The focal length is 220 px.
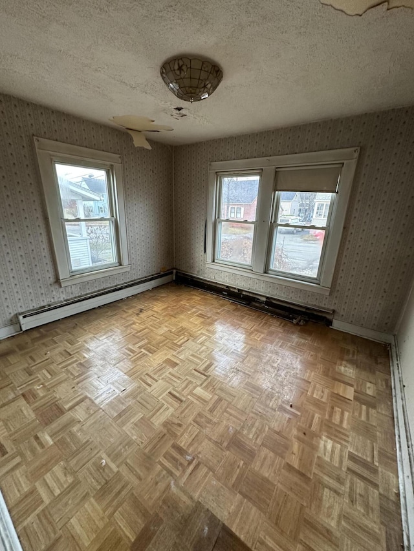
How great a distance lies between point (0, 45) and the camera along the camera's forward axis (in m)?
1.30

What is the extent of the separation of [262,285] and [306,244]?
0.81 m

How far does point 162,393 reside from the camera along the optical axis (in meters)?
1.70

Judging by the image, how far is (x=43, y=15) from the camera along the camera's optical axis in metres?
1.08

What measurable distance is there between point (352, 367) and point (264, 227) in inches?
72.8

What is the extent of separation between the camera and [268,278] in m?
3.06

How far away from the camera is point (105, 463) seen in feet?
4.06

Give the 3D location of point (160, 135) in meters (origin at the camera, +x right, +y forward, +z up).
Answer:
(-0.64, 3.01, 1.93)

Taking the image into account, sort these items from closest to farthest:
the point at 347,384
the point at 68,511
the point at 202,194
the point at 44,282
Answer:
the point at 68,511, the point at 347,384, the point at 44,282, the point at 202,194

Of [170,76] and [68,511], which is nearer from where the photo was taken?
[68,511]

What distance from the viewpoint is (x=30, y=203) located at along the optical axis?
2281 mm

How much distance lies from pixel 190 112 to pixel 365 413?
3030mm

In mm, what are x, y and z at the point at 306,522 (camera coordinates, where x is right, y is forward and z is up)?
(463, 1021, -1151)

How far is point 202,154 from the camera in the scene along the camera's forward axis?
3.30 m

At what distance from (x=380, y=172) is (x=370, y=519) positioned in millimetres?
2597

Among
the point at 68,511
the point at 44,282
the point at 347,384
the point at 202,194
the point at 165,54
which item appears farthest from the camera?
the point at 202,194

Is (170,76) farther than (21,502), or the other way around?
(170,76)

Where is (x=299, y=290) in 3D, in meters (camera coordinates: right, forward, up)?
(1.20, 2.85, -0.19)

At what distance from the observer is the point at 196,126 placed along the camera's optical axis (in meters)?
2.64

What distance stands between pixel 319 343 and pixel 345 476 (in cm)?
132

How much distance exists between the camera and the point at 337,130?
2262 mm

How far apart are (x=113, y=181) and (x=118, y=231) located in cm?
67

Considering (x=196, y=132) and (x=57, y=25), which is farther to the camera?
(x=196, y=132)
